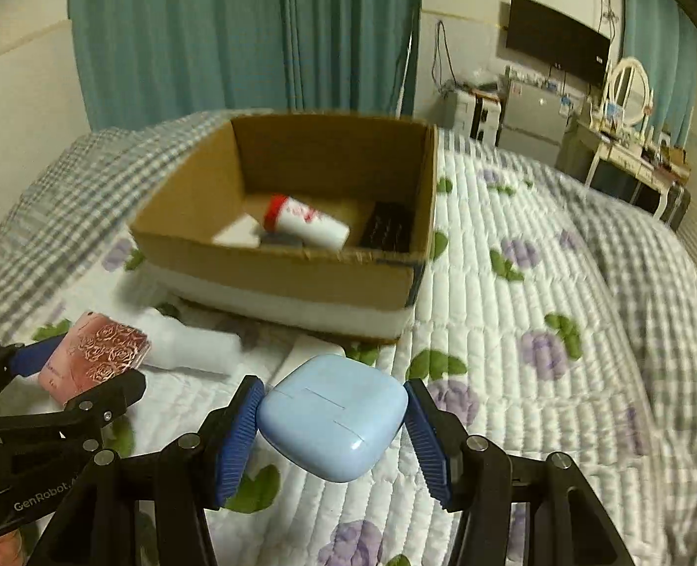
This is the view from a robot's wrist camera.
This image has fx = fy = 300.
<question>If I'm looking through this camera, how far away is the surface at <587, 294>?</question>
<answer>0.23 m</answer>
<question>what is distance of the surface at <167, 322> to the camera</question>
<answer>0.21 m</answer>
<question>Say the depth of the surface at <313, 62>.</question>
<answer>1.78 m</answer>
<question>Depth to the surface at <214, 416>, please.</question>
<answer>0.08 m</answer>
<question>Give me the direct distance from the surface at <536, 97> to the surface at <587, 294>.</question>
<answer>1.69 m</answer>
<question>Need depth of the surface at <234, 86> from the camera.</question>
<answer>1.36 m</answer>
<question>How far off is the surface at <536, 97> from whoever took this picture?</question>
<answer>1.24 m</answer>
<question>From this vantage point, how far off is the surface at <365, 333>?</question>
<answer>0.23 m</answer>
